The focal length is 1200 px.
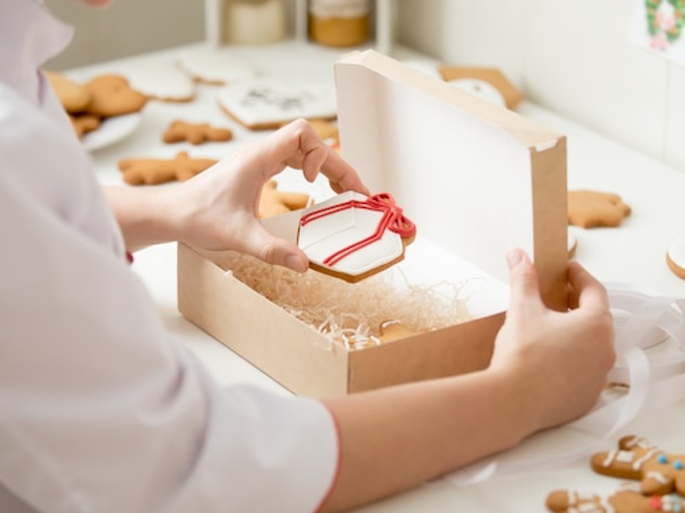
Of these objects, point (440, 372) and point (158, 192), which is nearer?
point (440, 372)

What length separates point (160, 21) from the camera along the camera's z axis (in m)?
2.51

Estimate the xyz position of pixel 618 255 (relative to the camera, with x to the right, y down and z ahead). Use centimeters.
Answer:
(31, 0, 132)

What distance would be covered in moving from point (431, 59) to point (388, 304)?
2.87 feet

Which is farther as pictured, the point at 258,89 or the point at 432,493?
the point at 258,89

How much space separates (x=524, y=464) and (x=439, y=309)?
0.79 feet

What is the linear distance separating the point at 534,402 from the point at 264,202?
1.72 feet

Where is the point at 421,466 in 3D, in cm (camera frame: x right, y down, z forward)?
(6, 16, 92)

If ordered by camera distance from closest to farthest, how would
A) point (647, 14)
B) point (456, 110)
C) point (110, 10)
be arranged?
1. point (456, 110)
2. point (647, 14)
3. point (110, 10)

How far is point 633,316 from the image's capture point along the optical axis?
3.55ft

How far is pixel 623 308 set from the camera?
44.5 inches

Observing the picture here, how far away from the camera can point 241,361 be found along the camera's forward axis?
1.13 meters

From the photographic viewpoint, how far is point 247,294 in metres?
1.09

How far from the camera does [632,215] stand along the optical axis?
1.40 m

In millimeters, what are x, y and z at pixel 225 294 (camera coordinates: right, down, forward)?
(-109, 35, 1119)

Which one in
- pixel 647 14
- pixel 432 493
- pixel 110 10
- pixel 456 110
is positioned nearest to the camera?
pixel 432 493

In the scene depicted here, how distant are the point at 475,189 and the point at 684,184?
40 centimetres

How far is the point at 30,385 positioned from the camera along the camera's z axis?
77cm

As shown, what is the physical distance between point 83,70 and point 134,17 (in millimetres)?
638

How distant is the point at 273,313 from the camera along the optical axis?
1058 mm

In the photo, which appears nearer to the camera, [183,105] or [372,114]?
[372,114]

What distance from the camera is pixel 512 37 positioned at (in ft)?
5.82

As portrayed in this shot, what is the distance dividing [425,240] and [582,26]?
50 centimetres
